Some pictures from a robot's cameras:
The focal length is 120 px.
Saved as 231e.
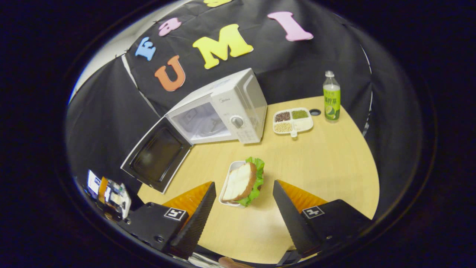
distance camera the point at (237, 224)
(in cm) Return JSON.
{"estimate_cm": 24.3}

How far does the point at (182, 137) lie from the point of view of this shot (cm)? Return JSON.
{"estimate_cm": 61.9}

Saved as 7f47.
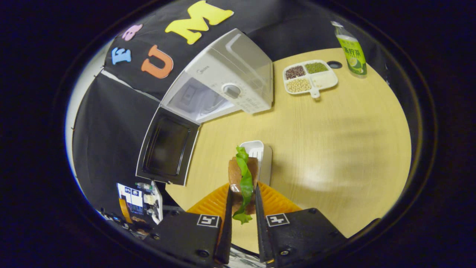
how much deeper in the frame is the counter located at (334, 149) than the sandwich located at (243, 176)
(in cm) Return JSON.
{"estimate_cm": 5.5}

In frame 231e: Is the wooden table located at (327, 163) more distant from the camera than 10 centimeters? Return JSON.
{"estimate": true}

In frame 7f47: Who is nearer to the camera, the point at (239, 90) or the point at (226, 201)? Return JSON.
{"estimate": "point at (226, 201)"}

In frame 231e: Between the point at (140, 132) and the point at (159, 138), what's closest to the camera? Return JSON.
{"estimate": "point at (159, 138)"}

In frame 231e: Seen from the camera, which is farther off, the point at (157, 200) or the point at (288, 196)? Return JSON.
{"estimate": "point at (157, 200)"}

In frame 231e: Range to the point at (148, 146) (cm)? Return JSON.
{"estimate_cm": 44.5}

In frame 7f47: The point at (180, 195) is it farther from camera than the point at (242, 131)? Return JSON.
{"estimate": true}

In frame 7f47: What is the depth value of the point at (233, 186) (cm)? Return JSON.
{"estimate_cm": 12.5}

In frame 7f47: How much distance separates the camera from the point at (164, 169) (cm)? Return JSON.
{"estimate_cm": 46.4}

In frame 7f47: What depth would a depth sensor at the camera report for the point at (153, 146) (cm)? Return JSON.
{"estimate_cm": 44.0}

